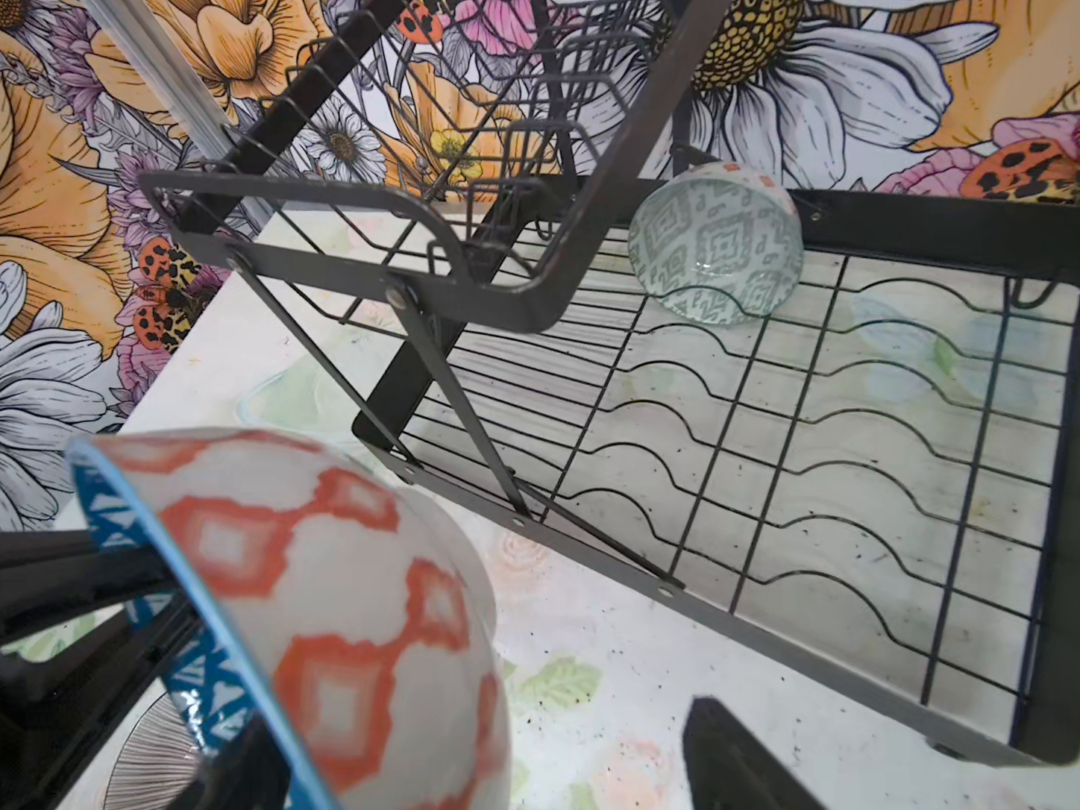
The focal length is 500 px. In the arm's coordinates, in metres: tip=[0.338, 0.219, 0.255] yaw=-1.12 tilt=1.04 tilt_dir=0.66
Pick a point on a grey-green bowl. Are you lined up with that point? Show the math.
Grey-green bowl: at (714, 245)
Spot straight below the gripper: (484, 728)
Error right in the image ≈ 0.119 m
Error up in the image ≈ 0.320 m
Image right, in the arm's axes = (cos(yaw), sin(yaw)) = (cos(-1.12), sin(-1.12)) = (0.436, -0.900)
Image up, in the arm's axes = (-sin(yaw), cos(yaw)) = (0.900, 0.436)
Move = error right × image right + error up × image up = 0.119 × (0.436, -0.900) + 0.320 × (0.900, 0.436) = (0.340, 0.032) m
New position = tip + move = (0.338, 0.219) + (0.340, 0.032) = (0.678, 0.251) m
Distance to move = √(0.340² + 0.032²) = 0.342 m
Lined up (within 0.02 m)? 0.342 ≥ 0.02, so no
